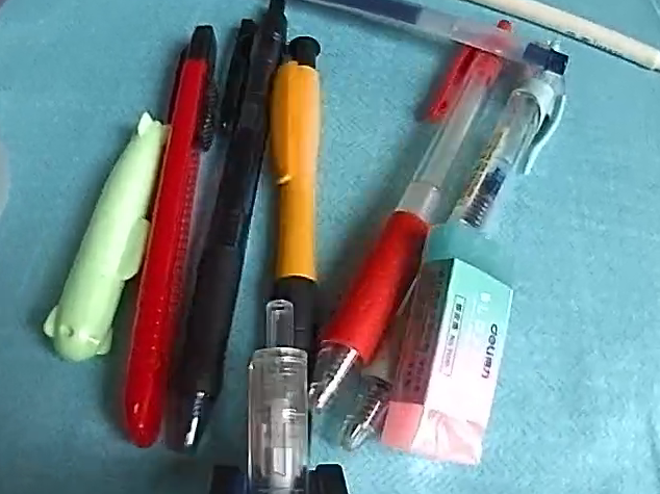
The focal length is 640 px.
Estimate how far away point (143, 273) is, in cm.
14.7
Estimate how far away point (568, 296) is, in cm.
14.8
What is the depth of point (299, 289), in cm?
14.6
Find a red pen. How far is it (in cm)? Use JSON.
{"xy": [167, 254], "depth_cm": 14.8}
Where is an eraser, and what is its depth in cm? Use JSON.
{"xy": [448, 358], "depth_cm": 12.5}
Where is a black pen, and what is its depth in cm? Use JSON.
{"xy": [229, 233], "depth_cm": 15.3}
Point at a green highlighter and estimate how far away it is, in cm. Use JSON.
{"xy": [109, 243], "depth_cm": 15.0}
